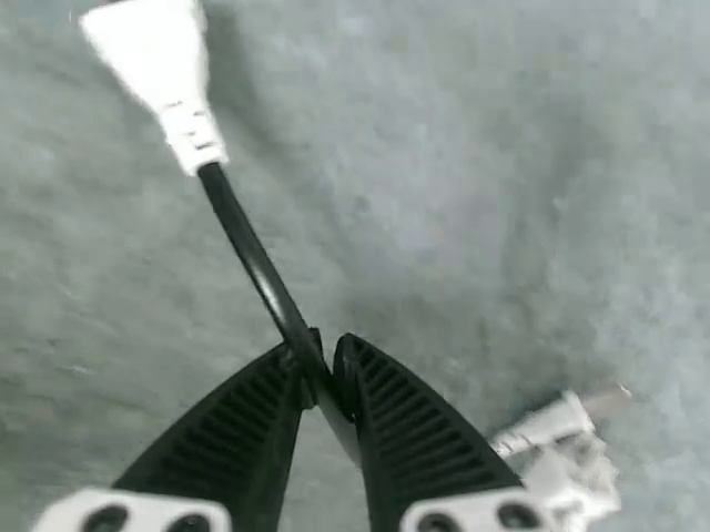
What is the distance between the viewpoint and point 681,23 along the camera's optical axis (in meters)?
0.15

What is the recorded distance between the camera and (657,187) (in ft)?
0.55

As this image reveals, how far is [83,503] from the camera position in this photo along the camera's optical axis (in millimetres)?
70

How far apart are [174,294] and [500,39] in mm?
117

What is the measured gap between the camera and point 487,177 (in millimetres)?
155

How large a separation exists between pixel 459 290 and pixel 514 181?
1.56 inches

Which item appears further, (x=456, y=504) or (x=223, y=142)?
(x=223, y=142)

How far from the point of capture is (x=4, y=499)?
0.16 m

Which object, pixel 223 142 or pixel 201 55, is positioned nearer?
pixel 201 55

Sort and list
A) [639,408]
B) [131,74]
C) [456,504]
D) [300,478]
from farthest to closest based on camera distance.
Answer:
1. [639,408]
2. [300,478]
3. [131,74]
4. [456,504]

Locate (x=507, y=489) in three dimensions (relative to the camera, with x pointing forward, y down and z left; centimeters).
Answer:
(8.0, 3.6, -2.3)

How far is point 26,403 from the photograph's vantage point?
0.15 metres

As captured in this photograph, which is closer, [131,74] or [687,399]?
[131,74]

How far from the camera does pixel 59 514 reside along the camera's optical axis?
0.07m

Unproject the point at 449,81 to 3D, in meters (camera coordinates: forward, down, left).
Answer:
(0.141, -0.052, -0.024)

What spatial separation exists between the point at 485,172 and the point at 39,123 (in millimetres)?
121

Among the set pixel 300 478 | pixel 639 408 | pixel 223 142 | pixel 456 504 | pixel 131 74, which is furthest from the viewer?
pixel 639 408

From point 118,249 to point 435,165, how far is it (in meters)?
0.09

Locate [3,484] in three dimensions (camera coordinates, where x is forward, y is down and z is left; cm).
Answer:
(15.6, 6.9, 11.4)

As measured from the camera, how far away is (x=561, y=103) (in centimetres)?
15.0

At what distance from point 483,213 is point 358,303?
49mm

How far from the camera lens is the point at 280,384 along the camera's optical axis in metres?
0.11

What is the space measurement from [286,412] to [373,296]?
0.07 metres
